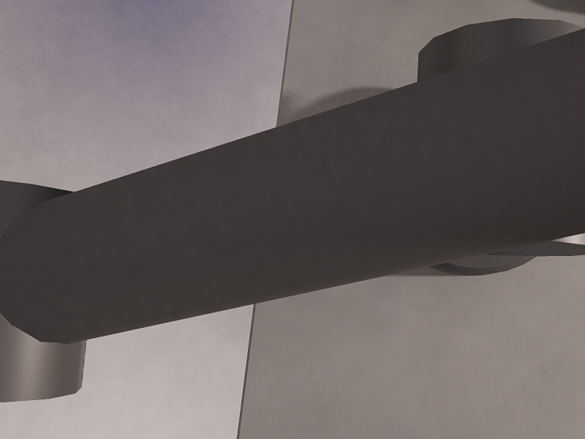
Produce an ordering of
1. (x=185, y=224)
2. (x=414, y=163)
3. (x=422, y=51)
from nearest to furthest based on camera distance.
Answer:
(x=414, y=163) → (x=185, y=224) → (x=422, y=51)

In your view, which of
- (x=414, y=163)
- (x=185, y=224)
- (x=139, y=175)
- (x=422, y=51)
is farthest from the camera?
(x=422, y=51)

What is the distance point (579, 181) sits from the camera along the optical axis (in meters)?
0.228

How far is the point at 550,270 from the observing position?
46.0cm

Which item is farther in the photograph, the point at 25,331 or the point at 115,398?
the point at 115,398

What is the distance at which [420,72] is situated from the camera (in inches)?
14.48

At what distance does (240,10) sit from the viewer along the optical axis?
4.556ft

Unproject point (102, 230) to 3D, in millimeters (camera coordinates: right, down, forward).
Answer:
(-89, 5, 297)

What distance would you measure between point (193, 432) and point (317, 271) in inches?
43.64

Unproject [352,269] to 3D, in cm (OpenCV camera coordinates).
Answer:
(2.6, 2.1, 27.2)

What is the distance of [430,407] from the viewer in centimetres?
45.4

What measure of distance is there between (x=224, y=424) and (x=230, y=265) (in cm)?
108.3

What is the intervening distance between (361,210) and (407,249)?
0.085ft

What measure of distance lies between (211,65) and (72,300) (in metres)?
1.134

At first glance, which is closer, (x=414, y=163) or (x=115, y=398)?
(x=414, y=163)

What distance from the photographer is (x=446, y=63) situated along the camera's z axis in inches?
13.46

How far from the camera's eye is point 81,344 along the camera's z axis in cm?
36.6

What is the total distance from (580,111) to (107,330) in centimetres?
24.1

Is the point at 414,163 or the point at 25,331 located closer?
the point at 414,163

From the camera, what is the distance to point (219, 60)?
1.378 metres

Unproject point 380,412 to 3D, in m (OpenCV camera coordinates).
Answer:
(0.063, 0.138, 0.456)

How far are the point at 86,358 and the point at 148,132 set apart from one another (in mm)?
490

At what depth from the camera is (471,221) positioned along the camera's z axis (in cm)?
24.5
